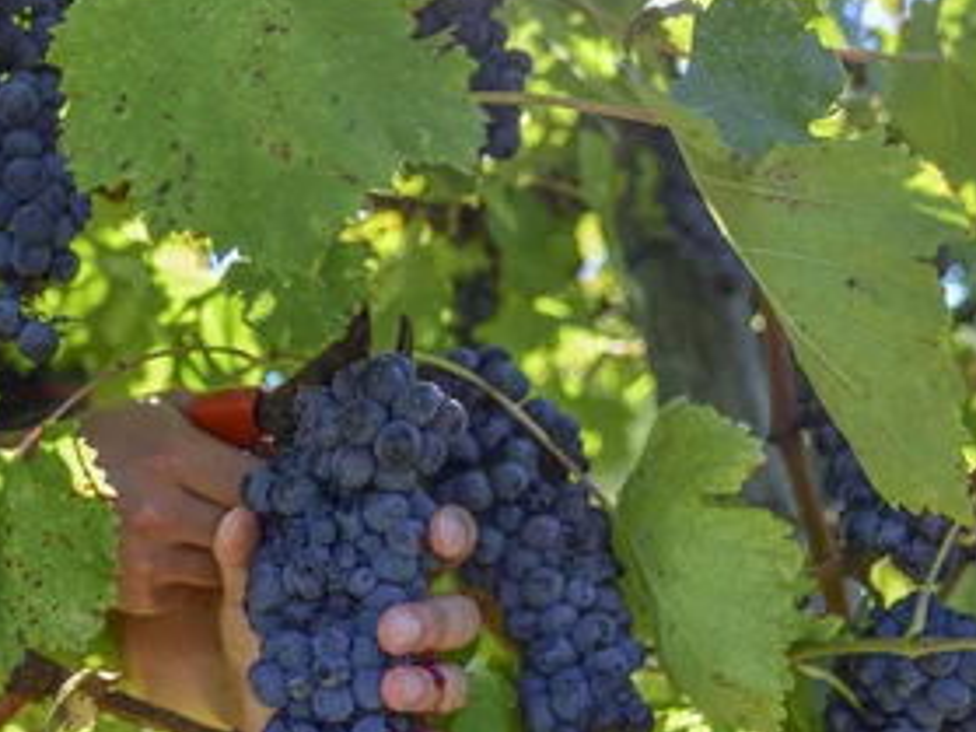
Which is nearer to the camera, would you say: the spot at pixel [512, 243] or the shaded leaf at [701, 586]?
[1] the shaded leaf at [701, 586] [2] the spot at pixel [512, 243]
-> [1]
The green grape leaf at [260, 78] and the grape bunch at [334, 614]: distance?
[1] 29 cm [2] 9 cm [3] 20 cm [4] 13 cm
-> [3]
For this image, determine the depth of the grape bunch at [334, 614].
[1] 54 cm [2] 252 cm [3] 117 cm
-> [3]
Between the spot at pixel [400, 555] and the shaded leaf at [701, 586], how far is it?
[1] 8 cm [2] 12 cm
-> [2]
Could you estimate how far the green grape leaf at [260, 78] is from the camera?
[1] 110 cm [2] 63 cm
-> [1]
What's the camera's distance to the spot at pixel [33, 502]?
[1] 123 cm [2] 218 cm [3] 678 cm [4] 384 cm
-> [1]
